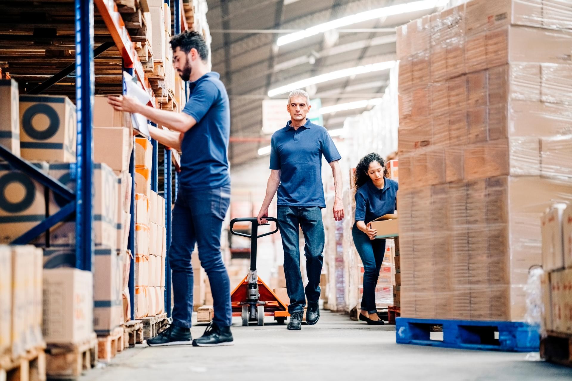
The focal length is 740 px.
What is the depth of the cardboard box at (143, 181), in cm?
614.8
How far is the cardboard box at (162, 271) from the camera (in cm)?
703.1
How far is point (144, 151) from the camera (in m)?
6.137
